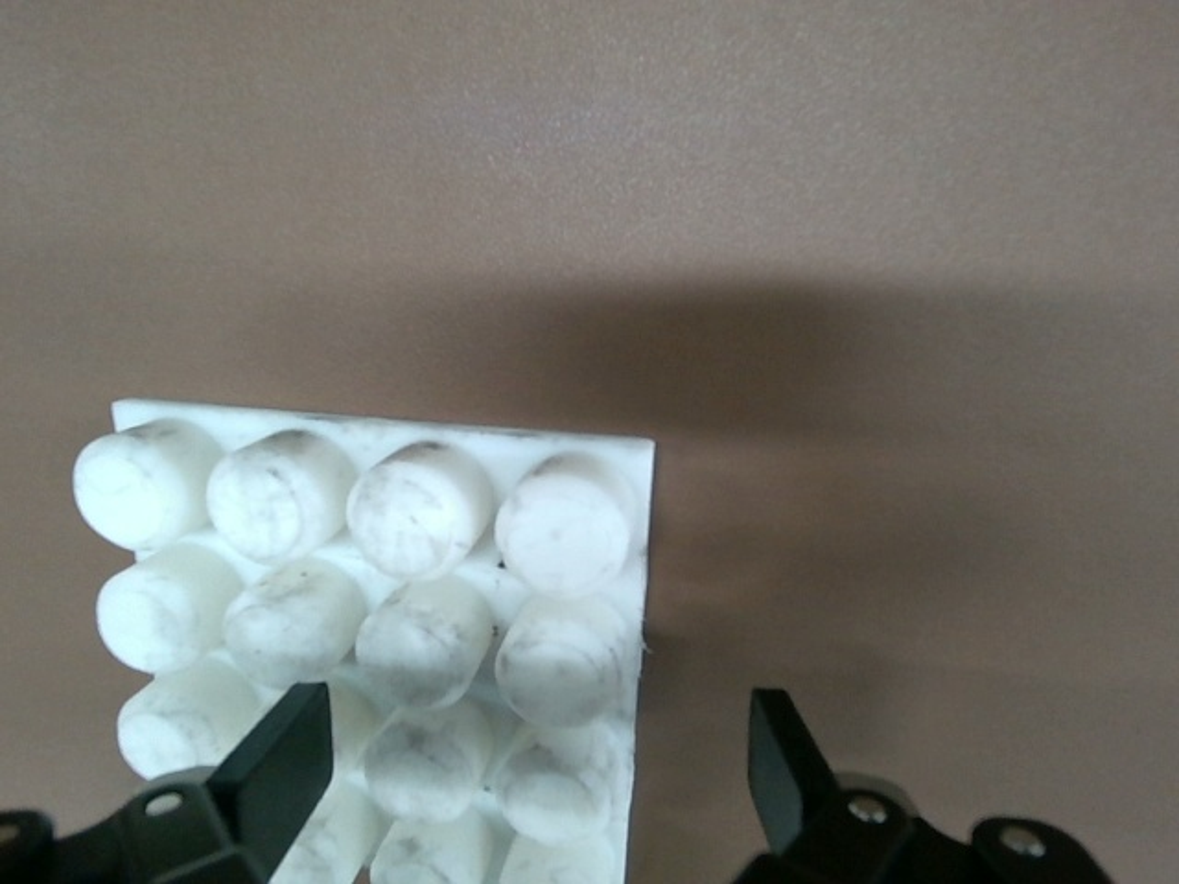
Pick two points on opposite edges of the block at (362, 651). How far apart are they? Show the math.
Real size ≈ 12.4 cm
Edge pixels: (100, 633), (638, 670)
Size in pixels = √((638 - 100)² + (670 - 633)²) = 539 px
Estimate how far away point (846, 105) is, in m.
0.129
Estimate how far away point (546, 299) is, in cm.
14.8
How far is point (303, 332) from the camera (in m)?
0.159
